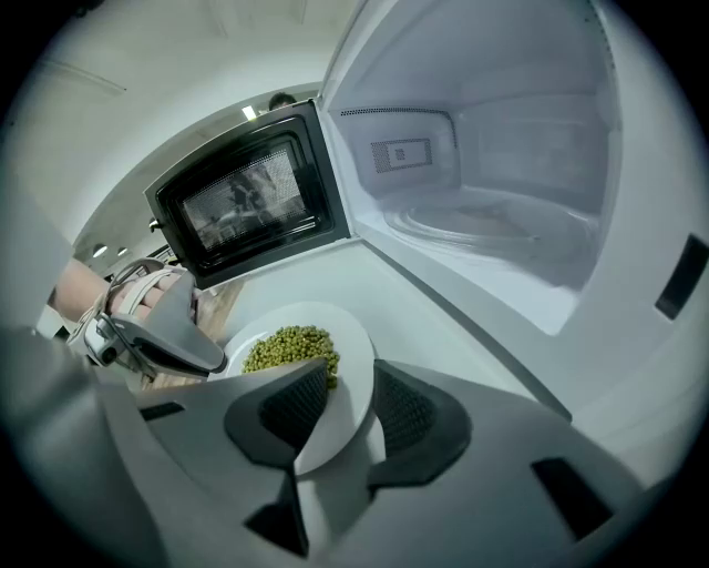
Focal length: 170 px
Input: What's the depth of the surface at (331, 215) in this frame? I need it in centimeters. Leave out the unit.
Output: 28.4
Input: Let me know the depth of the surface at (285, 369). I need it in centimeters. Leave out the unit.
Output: 8.5
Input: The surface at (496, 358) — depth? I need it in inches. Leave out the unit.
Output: 3.6
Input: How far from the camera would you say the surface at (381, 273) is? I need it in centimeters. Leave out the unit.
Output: 21.6
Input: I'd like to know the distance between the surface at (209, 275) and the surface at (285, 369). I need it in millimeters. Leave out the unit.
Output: 325
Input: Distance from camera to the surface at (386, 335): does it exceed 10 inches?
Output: nope
